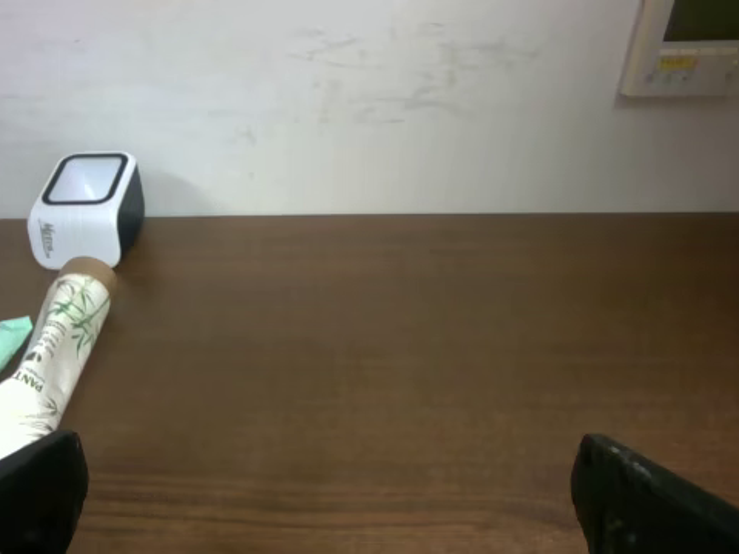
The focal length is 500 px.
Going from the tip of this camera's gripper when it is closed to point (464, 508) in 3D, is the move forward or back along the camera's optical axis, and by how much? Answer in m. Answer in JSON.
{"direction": "forward", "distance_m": 0.183}

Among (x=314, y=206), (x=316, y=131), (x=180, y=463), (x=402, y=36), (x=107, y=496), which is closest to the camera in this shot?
(x=107, y=496)

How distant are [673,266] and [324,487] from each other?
0.436 meters

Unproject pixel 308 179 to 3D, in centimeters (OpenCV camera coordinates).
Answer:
(-7.5, -12.0, 60.8)

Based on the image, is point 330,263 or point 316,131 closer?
point 330,263

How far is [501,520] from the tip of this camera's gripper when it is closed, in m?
0.217

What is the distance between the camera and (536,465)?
30.6 cm

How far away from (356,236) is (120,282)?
25.6 centimetres

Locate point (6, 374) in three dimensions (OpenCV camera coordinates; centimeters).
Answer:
(-27.1, 7.3, 34.9)

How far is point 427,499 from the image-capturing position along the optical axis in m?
0.282

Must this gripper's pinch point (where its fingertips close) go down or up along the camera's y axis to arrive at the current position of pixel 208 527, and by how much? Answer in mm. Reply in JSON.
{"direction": "down", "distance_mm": 99}

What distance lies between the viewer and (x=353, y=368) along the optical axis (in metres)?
0.375

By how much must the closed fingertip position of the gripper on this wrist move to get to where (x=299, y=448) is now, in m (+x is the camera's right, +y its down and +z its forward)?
(-0.035, 0.072, 0.212)

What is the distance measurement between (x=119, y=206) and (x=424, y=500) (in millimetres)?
396

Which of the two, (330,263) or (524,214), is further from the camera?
(524,214)

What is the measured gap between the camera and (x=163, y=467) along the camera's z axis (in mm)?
290

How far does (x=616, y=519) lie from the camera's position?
0.280 feet

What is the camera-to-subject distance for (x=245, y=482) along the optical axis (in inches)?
11.17

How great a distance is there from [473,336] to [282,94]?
343 millimetres

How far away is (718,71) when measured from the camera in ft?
1.904

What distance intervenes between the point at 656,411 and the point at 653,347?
7.9 cm

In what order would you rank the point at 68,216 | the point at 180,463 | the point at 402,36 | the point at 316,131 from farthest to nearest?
the point at 316,131 > the point at 402,36 > the point at 68,216 > the point at 180,463

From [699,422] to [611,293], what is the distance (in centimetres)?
16.0

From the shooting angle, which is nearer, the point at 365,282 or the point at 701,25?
the point at 365,282

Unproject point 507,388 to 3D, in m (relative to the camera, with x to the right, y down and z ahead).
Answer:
(0.097, 0.079, 0.364)

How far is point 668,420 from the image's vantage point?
0.344 metres

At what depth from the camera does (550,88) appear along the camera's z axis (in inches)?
22.75
